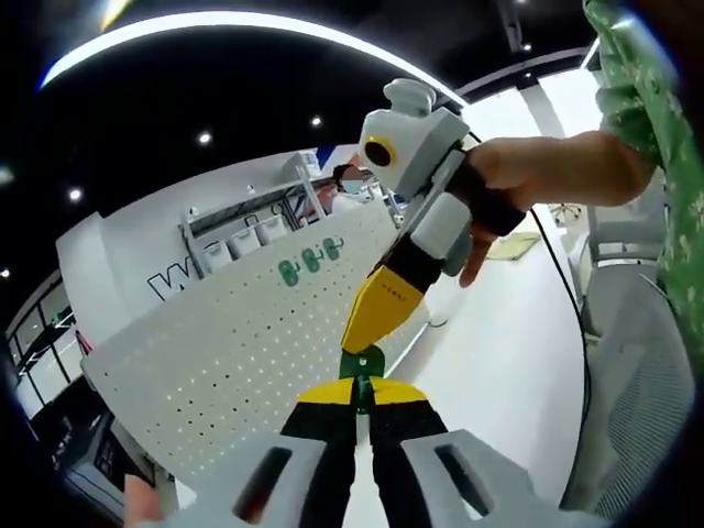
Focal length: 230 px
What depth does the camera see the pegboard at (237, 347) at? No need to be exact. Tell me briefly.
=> Roughly 303mm from the viewpoint.
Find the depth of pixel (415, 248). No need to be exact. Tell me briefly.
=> Approximately 115mm.
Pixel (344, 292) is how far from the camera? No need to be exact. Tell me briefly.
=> The camera is 455mm from pixel (344, 292).
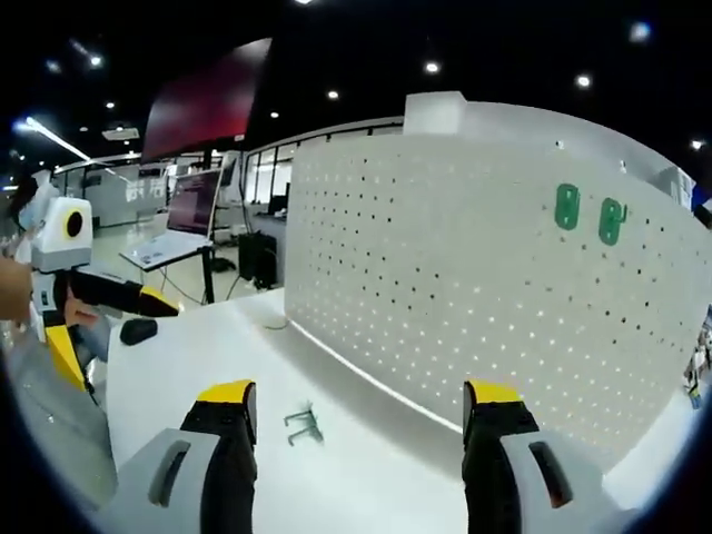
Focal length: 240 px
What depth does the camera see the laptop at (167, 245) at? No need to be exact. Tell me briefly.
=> Roughly 573mm from the viewpoint.
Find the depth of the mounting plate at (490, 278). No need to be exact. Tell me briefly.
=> Approximately 220mm.
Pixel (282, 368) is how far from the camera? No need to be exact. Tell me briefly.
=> The camera is 360mm from pixel (282, 368).
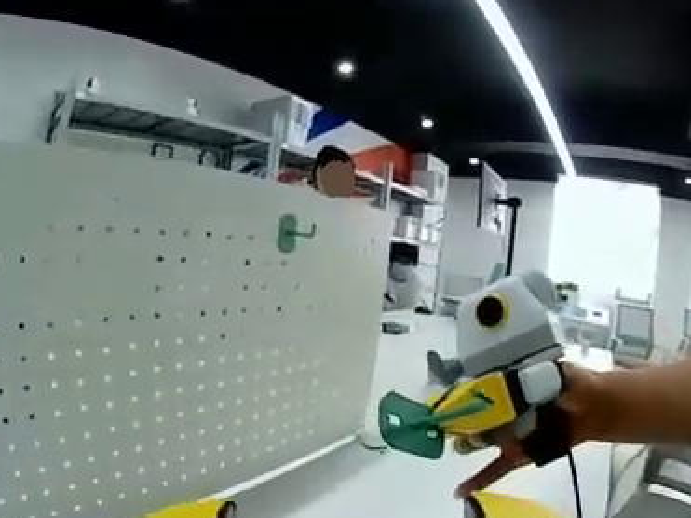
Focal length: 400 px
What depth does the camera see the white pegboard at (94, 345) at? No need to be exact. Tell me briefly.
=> Roughly 279mm from the viewpoint.
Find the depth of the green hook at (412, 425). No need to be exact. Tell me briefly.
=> Approximately 153mm.
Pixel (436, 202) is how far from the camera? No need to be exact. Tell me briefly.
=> The camera is 4788mm from pixel (436, 202).
